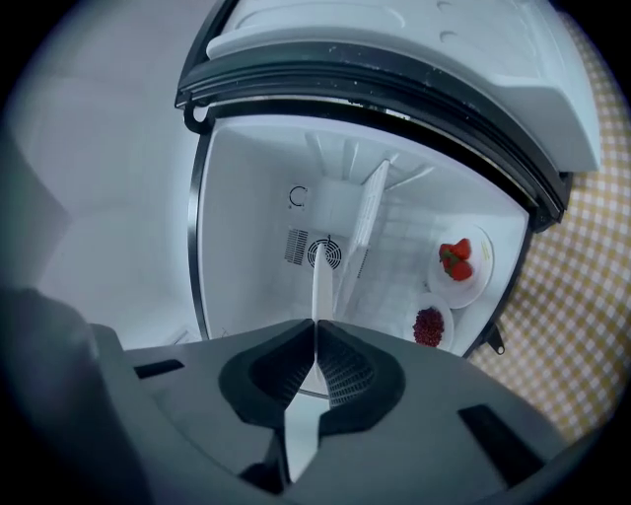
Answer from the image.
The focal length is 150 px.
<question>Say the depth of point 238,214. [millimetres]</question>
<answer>218 mm</answer>
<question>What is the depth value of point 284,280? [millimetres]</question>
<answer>400 mm</answer>
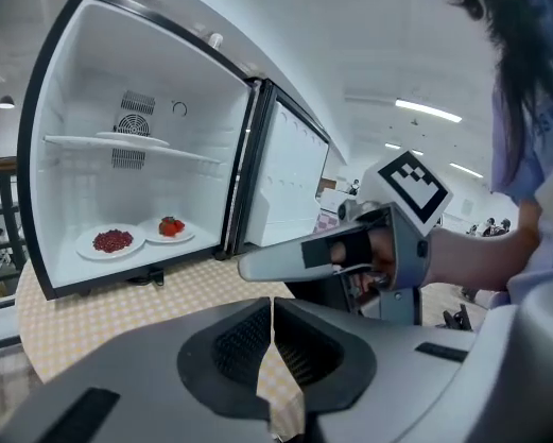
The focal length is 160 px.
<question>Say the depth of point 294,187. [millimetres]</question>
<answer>535 mm</answer>
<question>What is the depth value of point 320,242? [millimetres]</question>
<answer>113 mm</answer>
